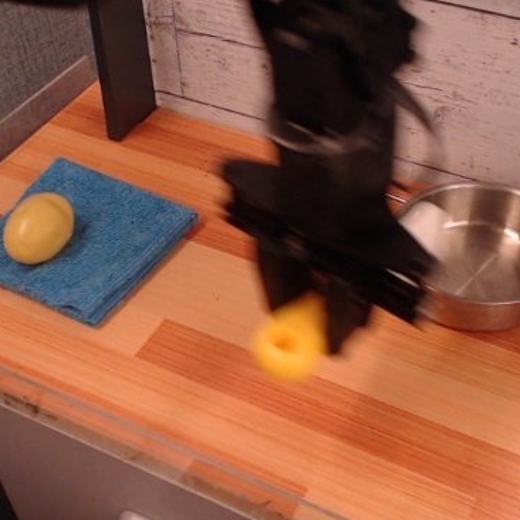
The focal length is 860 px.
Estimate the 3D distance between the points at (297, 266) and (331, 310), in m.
0.035
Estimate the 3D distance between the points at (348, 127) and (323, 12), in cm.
4.0
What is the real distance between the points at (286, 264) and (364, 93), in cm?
10.4
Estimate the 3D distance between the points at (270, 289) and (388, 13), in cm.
14.0
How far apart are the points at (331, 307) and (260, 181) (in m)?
0.061
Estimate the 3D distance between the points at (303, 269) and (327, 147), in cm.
9.6
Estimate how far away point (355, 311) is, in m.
0.352
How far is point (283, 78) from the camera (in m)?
0.299
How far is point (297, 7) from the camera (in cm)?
30.9
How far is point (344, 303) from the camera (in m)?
0.348
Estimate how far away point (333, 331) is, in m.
0.367
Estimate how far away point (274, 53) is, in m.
0.294
